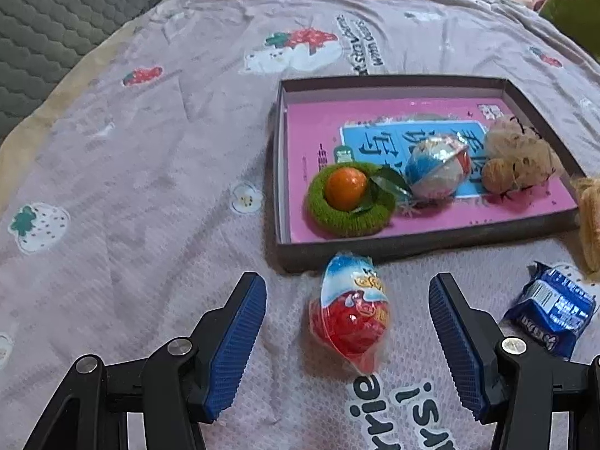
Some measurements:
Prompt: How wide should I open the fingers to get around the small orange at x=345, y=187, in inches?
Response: About 1.2 inches across.

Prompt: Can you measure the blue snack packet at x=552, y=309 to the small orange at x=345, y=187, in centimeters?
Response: Straight line: 18.1 centimeters.

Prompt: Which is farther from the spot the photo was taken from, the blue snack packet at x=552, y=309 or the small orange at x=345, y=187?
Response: I think the small orange.

